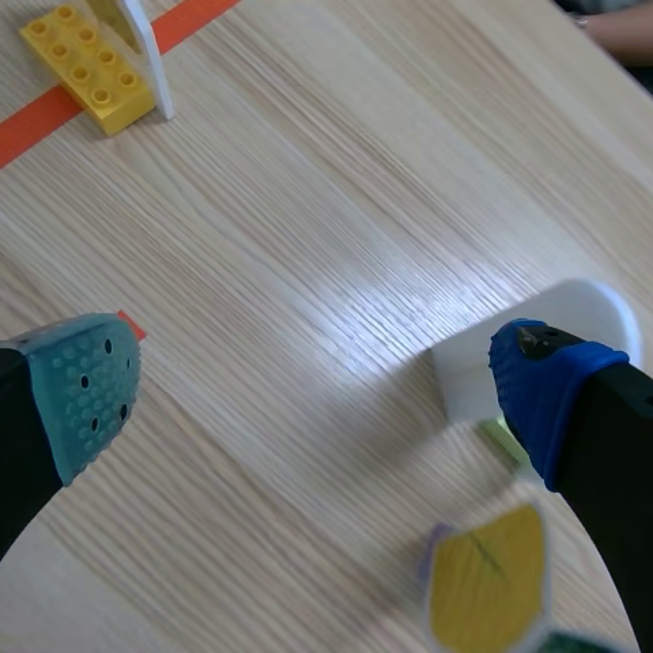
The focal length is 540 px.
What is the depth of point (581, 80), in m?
0.393
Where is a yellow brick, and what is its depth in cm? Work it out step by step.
Location: (89, 67)
Opposite edges: (65, 87), (111, 47)
Apparent size = √((111 - 65)² + (87 - 47)²) = 61 px
Physical size ≈ 3.2 cm
Distance from the camera = focal length × physical size / apparent size = 540 × 3.2 / 61 = 28.3 cm
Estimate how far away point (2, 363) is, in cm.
8.6
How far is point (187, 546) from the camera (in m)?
0.262
